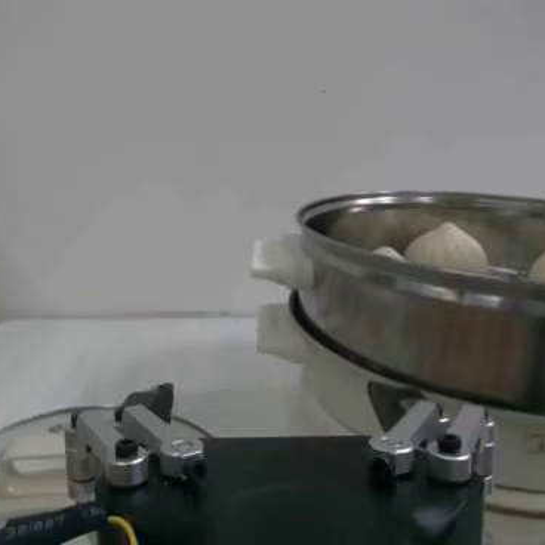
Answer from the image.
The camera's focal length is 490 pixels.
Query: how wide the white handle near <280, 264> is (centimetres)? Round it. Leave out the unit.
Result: 4
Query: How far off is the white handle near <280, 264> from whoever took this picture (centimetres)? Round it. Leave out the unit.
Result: 35
